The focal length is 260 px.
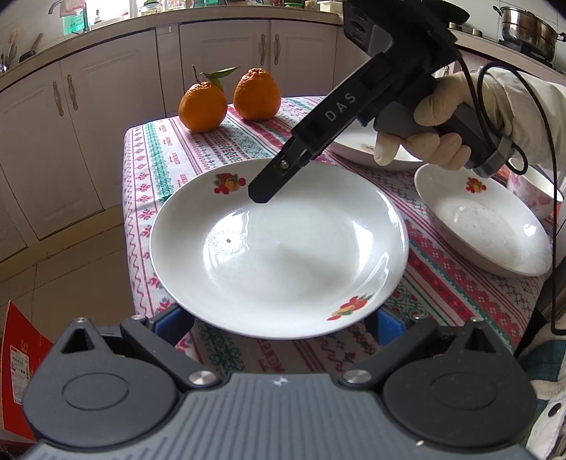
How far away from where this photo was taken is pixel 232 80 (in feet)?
3.11

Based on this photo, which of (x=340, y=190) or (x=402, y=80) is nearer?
(x=402, y=80)

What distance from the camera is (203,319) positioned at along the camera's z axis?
4.43 inches

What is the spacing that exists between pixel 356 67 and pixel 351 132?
3.069 ft

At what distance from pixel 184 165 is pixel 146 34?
79.8 centimetres

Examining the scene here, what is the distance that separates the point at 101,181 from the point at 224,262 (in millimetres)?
1034

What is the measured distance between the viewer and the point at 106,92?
0.70m

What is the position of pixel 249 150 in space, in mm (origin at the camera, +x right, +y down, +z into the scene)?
(-42, -117, 339)

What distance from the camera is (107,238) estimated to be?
3.297ft

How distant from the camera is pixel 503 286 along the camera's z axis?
0.17 meters

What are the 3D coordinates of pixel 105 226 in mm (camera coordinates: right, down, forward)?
(-797, -51, 1016)

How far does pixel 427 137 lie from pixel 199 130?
1.083 ft

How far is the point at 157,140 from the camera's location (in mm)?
360

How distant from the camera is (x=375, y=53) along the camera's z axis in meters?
0.17

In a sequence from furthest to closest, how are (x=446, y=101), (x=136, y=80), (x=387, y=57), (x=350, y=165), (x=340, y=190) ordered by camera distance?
(x=136, y=80), (x=350, y=165), (x=340, y=190), (x=446, y=101), (x=387, y=57)

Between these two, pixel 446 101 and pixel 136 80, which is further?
pixel 136 80

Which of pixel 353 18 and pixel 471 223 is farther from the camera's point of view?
pixel 471 223

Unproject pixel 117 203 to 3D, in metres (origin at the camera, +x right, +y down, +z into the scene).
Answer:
(-0.717, -0.149, 0.999)

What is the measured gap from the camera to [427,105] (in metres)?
0.15

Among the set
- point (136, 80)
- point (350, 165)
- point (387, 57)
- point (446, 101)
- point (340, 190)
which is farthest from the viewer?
point (136, 80)

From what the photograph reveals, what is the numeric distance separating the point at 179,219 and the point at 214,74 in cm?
29.1

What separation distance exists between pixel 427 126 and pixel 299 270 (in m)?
0.15

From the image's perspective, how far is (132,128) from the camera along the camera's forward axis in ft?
1.39
